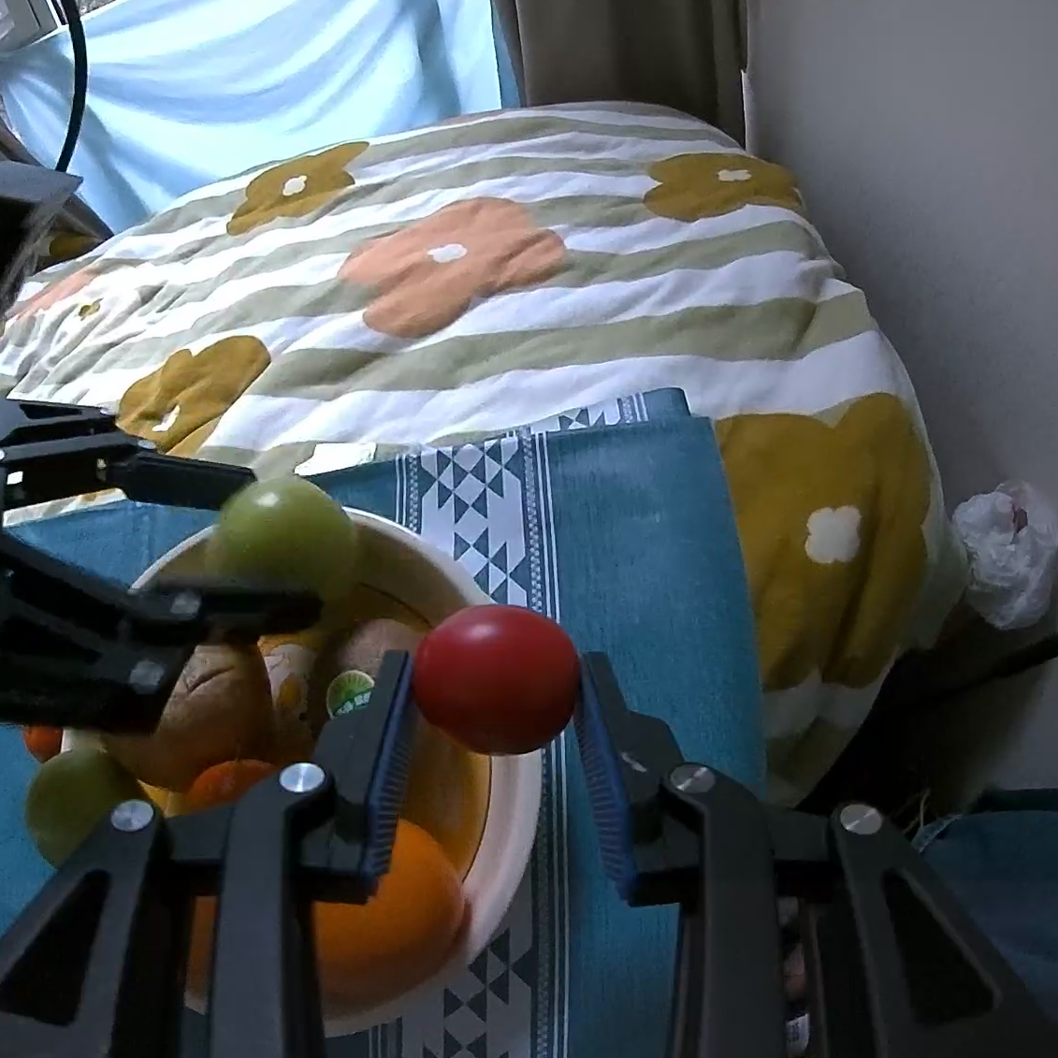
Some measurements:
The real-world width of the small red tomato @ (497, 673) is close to 33 millimetres.
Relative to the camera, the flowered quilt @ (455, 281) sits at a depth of 639 millimetres.
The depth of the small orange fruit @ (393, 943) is 116 millimetres.
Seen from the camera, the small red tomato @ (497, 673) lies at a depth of 104 millimetres.
